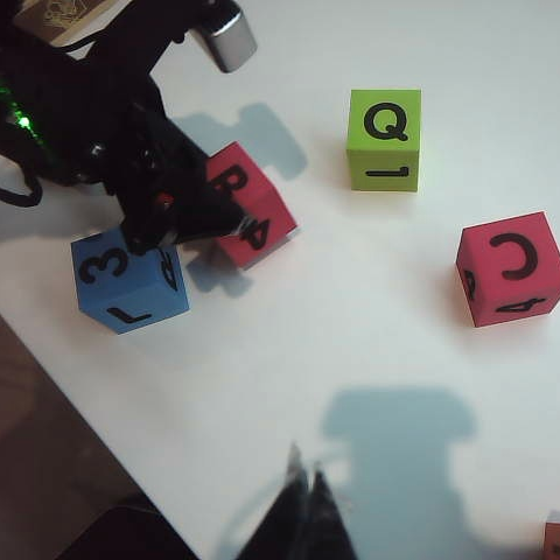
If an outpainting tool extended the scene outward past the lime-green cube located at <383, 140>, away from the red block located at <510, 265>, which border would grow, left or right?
Left.
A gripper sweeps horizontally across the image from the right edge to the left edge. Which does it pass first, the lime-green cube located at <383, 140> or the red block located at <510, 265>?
The red block.
